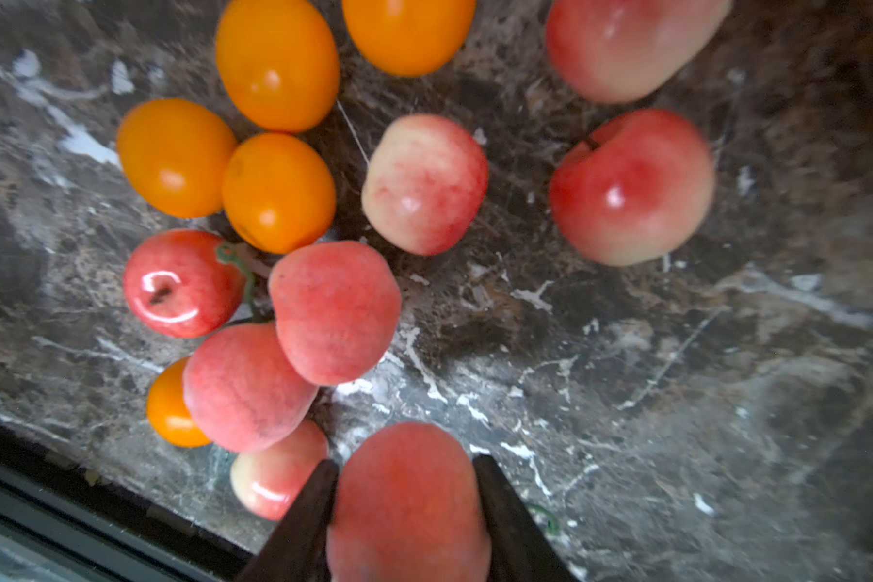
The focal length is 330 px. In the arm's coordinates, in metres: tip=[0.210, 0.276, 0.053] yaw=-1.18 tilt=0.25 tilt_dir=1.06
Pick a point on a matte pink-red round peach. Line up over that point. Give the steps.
Matte pink-red round peach: pixel (408, 508)
Spot straight below the gripper: (423, 394)
Gap right in the image ~ 0.003 m
Gap up in the image ~ 0.013 m (measured parallel to the ground, though from here the point appears below the landing spot)
Image right, in the arm's axes = (cos(yaw), sin(yaw)) = (cos(-1.18), sin(-1.18)) = (0.381, -0.925)
Image up, in the arm's axes = (-sin(yaw), cos(yaw)) = (0.925, 0.381)
Move = gap right * image right + gap up * image up = 0.003 * (0.381, -0.925) + 0.013 * (0.925, 0.381) = (0.013, 0.002) m
Goal = tip + move = (0.210, 0.276) + (0.013, 0.002) = (0.223, 0.278) m
Length of the move = sqrt(0.013**2 + 0.002**2) = 0.013 m
Lined up before the move (within 0.02 m)? 0.013 < 0.02, so yes
